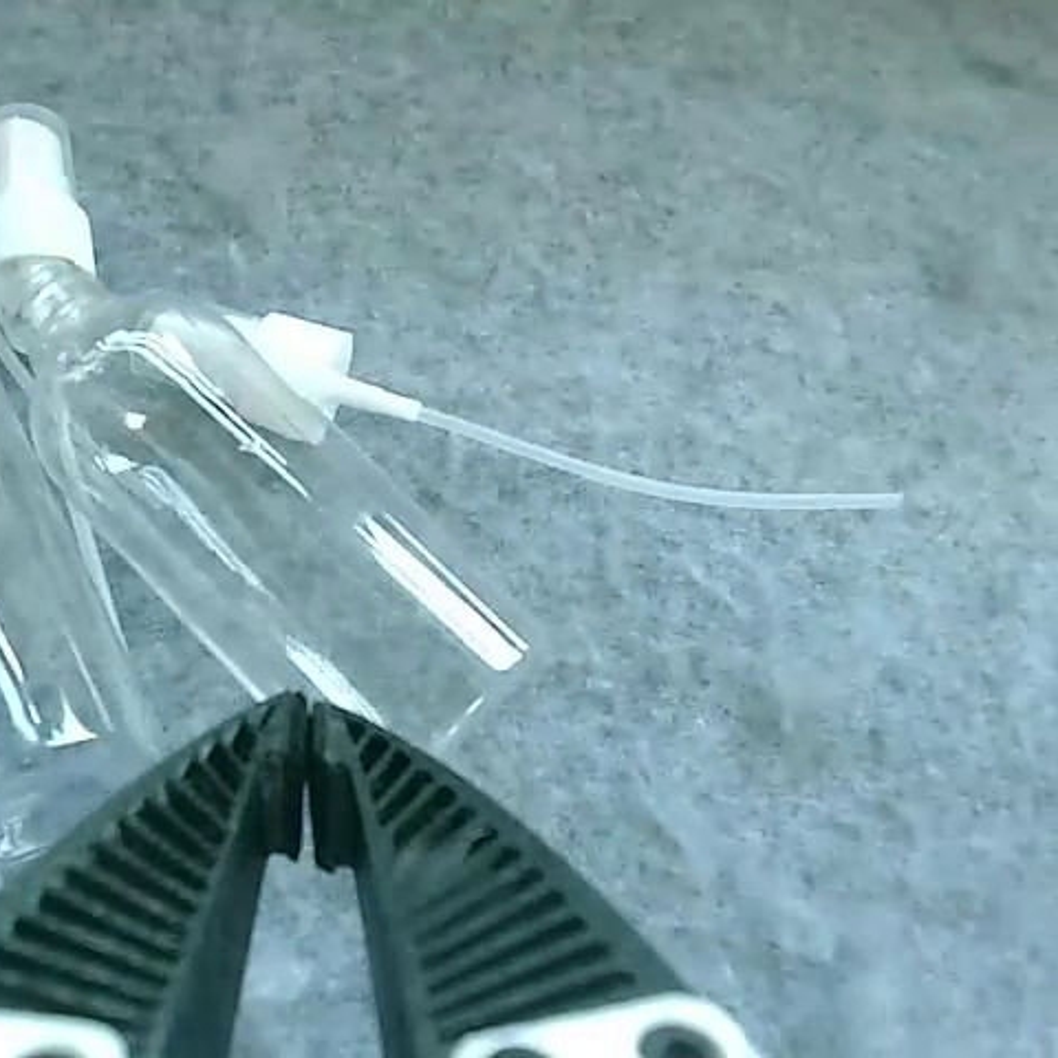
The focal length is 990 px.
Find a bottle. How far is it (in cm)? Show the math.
Position in the image: (272, 534)
Opposite edges: (101, 538), (279, 376)
Apparent span = sqrt((279 - 101)**2 + (538 - 376)**2) = 241 px
True span ~ 4.5 cm
Distance from the camera = focal length * true span / apparent span = 990 * 4.5 / 241 = 18.5 cm
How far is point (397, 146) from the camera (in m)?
0.248
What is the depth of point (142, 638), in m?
0.179
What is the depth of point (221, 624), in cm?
18.2
